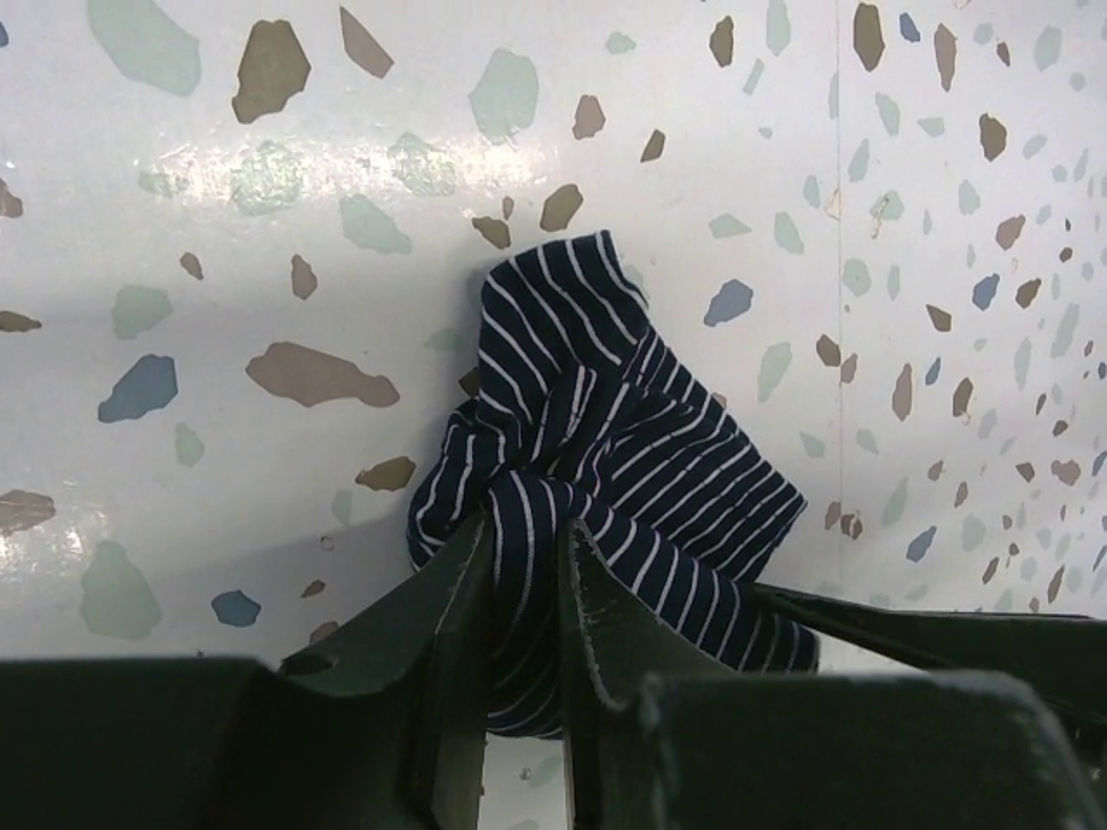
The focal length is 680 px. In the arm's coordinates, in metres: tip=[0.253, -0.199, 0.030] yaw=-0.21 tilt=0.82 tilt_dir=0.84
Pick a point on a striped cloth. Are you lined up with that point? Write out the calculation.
Striped cloth: pixel (606, 434)
Where the gripper would land if lowered straight down: (527, 531)
Gap right in the image ~ 0.024 m
Gap up in the image ~ 0.018 m
Image right, in the arm's axes = (cos(yaw), sin(yaw)) = (cos(-0.21), sin(-0.21)) = (0.978, -0.208)
Image up, in the arm's axes = (-sin(yaw), cos(yaw)) = (0.208, 0.978)
Move = gap right * image right + gap up * image up = 0.024 * (0.978, -0.208) + 0.018 * (0.208, 0.978) = (0.027, 0.013) m
New position = tip + move = (0.253, -0.199) + (0.027, 0.013) = (0.280, -0.186) m
Length of the move = sqrt(0.027**2 + 0.013**2) = 0.030 m
Lined up (within 0.02 m)? 0.030 >= 0.02, so no
